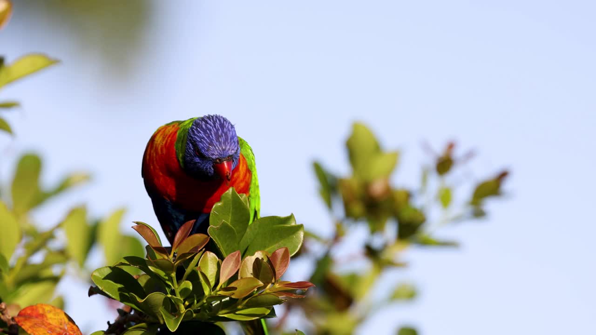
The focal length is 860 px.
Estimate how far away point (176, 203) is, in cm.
58.4
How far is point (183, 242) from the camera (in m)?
0.393
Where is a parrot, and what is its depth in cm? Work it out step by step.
Pixel: (198, 176)
Edges: (182, 122), (248, 333)
Size in the image = sqrt((248 - 182)^2 + (333 - 122)^2) = 221 px
Real size: about 15.0 cm
Depth = focal length * real size / size in the image = 860 * 15.0 / 221 = 58.4 cm
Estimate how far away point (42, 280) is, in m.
0.488
